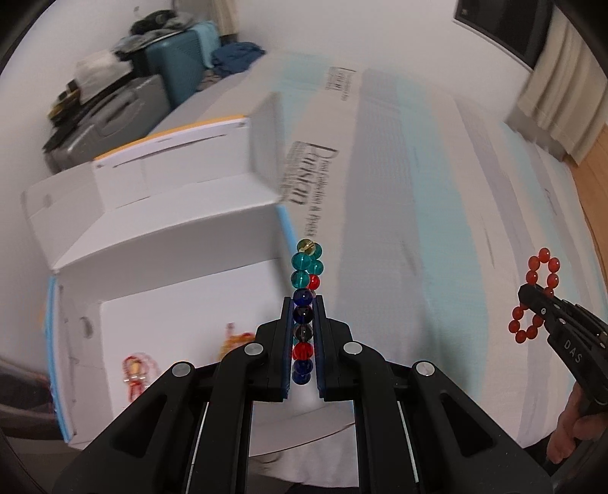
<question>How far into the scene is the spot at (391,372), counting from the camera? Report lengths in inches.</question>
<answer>2.6</answer>
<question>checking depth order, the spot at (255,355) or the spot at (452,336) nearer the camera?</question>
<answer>spot at (255,355)</answer>
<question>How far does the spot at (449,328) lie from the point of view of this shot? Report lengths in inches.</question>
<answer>12.0</answer>
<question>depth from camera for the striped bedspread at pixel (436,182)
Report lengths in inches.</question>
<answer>19.0</answer>
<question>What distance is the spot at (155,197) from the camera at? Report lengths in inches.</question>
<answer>15.2</answer>
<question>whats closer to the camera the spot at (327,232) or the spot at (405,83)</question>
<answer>spot at (327,232)</answer>
